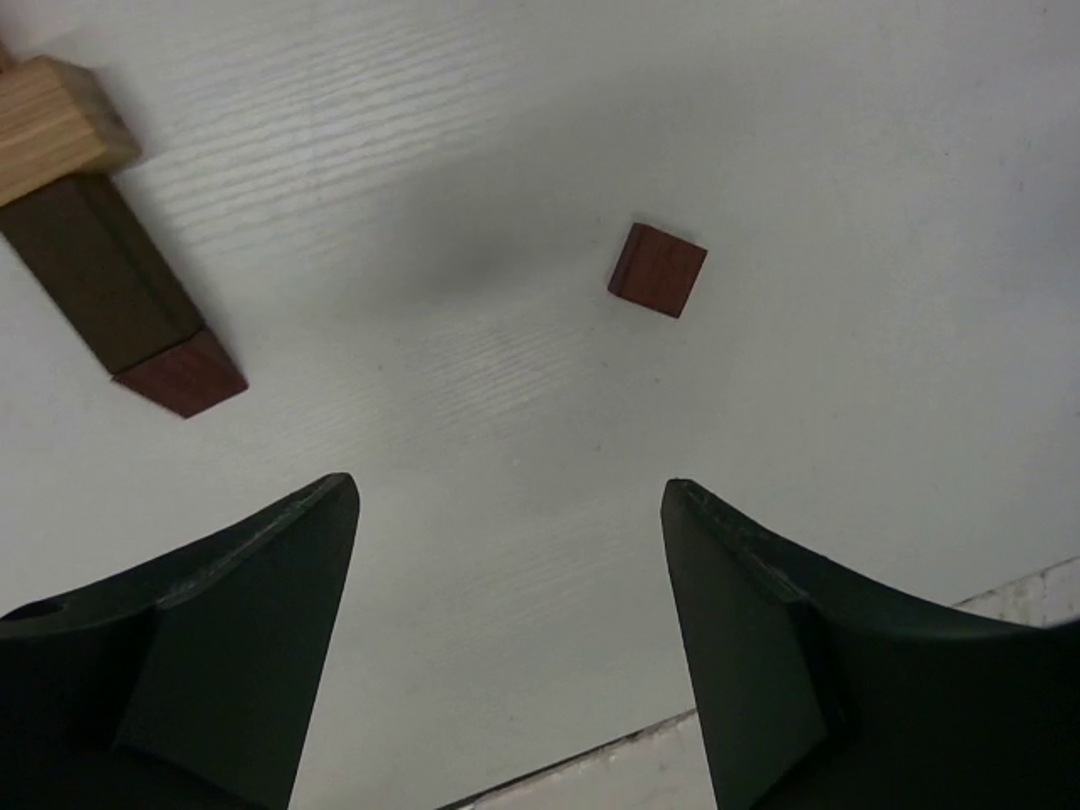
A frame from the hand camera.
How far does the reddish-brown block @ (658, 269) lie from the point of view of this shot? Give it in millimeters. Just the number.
259
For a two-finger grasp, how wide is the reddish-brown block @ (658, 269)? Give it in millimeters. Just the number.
31
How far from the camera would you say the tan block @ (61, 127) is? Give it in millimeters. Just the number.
195
